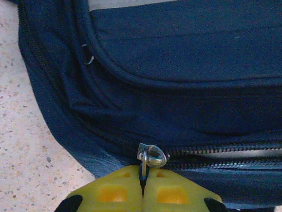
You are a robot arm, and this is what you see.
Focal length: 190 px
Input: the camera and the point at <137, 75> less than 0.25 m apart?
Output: yep
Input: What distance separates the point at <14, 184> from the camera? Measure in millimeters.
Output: About 167 mm from the camera.
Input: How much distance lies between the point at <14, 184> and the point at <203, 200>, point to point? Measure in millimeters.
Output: Close to 175 mm.
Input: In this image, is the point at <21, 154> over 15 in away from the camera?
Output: nope
